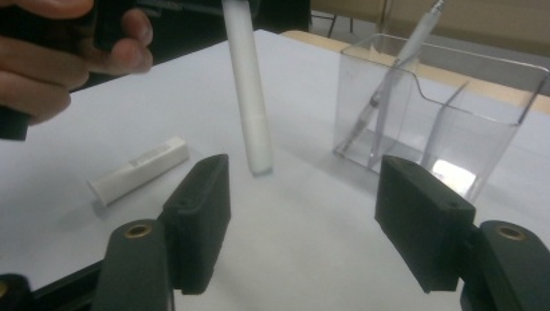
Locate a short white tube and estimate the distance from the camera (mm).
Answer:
[137, 169], 258 mm

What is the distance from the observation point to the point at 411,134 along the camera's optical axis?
221 mm

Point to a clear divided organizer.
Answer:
(456, 102)

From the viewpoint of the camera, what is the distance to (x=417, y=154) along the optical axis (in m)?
0.226

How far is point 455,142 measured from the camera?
20.0cm

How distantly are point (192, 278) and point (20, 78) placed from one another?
0.434 feet

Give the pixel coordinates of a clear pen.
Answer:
(395, 69)

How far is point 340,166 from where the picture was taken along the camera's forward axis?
0.913 feet

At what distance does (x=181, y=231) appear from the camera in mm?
67

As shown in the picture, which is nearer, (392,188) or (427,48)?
(392,188)

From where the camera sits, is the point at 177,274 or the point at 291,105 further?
the point at 291,105

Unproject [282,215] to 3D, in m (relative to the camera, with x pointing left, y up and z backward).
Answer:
(-0.006, -0.049, -0.237)

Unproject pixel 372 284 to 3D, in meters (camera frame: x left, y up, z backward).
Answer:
(-0.064, -0.085, -0.191)

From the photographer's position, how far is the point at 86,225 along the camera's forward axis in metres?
0.236

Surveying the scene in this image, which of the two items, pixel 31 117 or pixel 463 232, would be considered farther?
pixel 31 117

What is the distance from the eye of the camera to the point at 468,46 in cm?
146.3

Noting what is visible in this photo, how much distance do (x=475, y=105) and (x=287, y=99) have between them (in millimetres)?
209

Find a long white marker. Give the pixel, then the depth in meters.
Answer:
(248,95), 0.137 meters

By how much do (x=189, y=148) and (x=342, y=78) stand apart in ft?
0.564

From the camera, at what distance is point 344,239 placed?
0.218 m

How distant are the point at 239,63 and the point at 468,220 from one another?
111 mm
